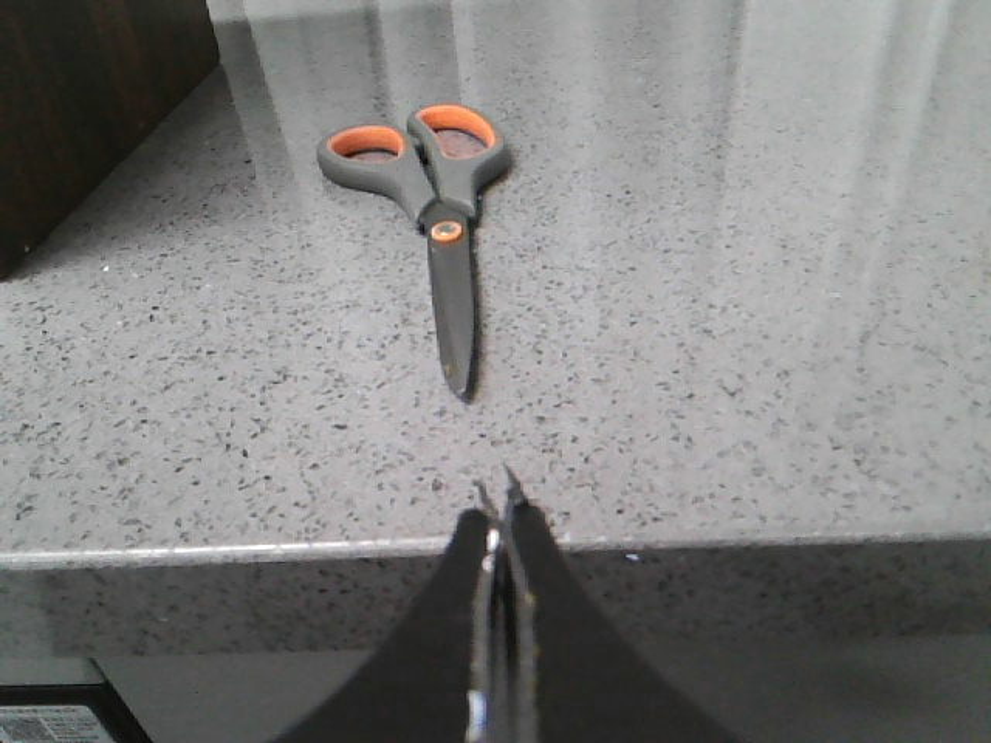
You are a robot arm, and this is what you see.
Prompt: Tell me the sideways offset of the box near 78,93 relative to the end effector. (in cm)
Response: Around 17.2 cm left.

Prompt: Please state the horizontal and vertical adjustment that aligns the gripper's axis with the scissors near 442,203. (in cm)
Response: Move the gripper 2.0 cm left and 2.5 cm up.

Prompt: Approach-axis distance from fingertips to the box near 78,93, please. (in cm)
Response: Close to 23.8 cm.

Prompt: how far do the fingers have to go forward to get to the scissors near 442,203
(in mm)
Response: 187 mm or so.

